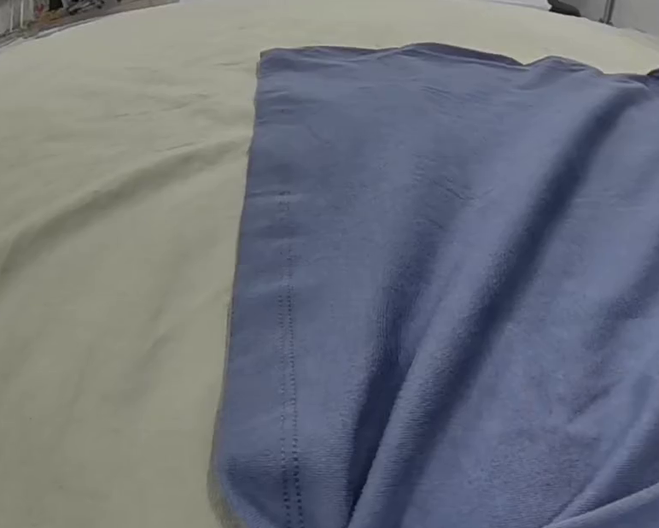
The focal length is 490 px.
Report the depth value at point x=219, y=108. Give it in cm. Approx. 33.7 cm.
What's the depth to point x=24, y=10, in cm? Approx. 539.0 cm.
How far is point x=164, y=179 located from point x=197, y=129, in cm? Approx. 6.4 cm.
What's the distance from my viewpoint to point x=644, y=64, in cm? Approx. 60.1 cm.
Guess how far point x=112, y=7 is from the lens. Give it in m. Approx. 5.335 m.
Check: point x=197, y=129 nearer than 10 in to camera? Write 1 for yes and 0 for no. 0
